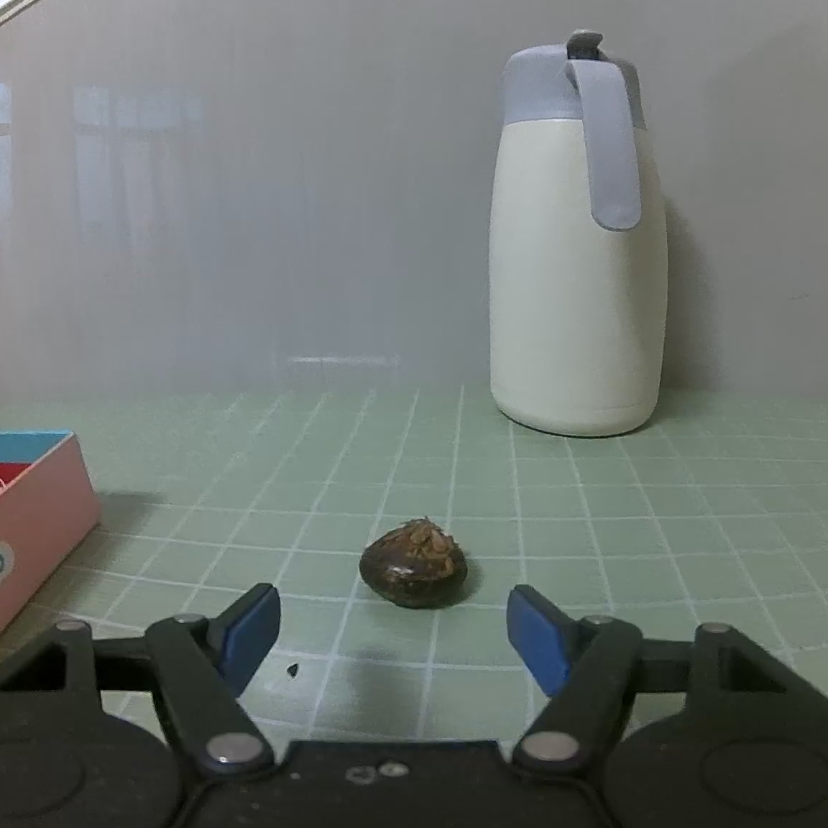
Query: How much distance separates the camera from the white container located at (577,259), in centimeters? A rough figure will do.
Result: About 29cm.
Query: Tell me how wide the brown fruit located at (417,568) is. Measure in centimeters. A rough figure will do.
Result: About 4cm.
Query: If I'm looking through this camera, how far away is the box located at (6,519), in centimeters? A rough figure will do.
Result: About 20cm.
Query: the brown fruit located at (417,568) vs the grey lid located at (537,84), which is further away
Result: The grey lid.
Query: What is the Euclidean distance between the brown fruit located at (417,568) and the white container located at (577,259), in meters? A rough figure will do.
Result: About 0.21m.
